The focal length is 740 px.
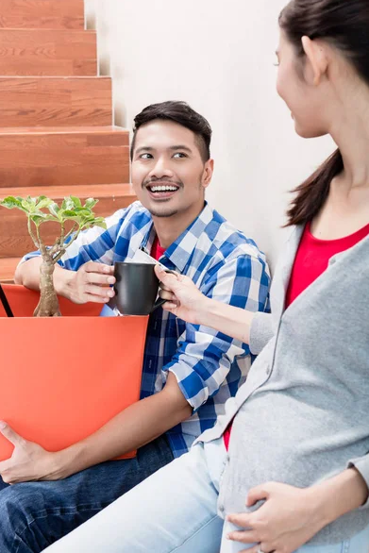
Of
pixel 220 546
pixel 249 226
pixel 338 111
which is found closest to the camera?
pixel 338 111

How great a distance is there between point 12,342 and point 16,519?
0.32 metres

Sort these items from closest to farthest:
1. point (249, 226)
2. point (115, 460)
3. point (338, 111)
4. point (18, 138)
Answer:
point (338, 111)
point (115, 460)
point (249, 226)
point (18, 138)

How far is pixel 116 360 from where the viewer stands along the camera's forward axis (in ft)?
4.33

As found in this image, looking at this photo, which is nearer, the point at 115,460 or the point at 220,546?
the point at 220,546

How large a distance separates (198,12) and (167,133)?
1.94 feet

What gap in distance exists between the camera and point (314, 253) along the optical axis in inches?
41.0

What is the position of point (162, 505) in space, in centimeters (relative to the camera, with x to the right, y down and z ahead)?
(-3, 35, 112)

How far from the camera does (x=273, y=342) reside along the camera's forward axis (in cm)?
106

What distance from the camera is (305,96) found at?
963 mm

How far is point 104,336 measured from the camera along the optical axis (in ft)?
4.25

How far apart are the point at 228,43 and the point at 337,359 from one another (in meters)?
1.14

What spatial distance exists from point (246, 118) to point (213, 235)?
1.13 ft

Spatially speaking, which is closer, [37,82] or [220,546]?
[220,546]

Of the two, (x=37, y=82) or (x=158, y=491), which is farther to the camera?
(x=37, y=82)

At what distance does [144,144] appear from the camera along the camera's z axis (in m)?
1.64

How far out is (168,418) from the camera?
4.67 ft

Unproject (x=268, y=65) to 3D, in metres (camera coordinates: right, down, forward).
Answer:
(0.18, -0.46, 1.61)

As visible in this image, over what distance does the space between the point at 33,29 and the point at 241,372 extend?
7.34ft

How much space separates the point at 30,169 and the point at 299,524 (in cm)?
216

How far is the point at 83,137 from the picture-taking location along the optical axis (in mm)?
2860

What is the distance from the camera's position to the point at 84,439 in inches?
53.6

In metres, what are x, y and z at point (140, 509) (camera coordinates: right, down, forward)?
(-0.07, 0.35, 1.12)
